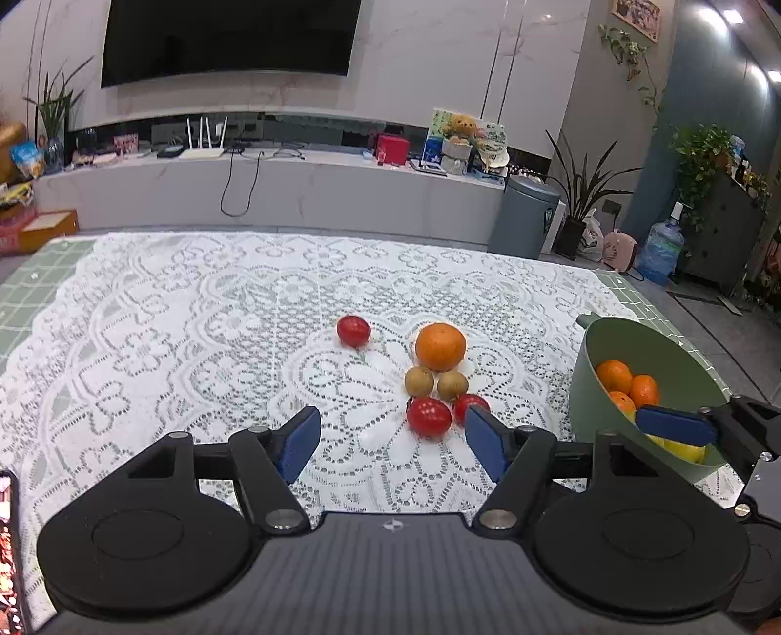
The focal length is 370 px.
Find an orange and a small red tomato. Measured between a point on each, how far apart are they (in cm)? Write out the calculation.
Orange: pixel (440, 345), depth ~ 32.8 cm
Small red tomato: pixel (354, 329), depth ~ 34.4 cm
Difference across the image ~ 8.1 cm
Depth difference = 34.4 - 32.8 = 1.6 cm
Straight-line distance = sqrt(difference across the image**2 + depth difference**2) = sqrt(8.1**2 + 1.6**2) = 8.3 cm
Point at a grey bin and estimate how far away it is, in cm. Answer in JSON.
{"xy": [530, 203], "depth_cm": 141.9}
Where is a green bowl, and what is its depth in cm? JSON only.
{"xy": [687, 387], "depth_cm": 30.4}
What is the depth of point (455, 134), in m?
1.59
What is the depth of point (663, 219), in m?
2.09
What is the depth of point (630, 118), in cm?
162.5
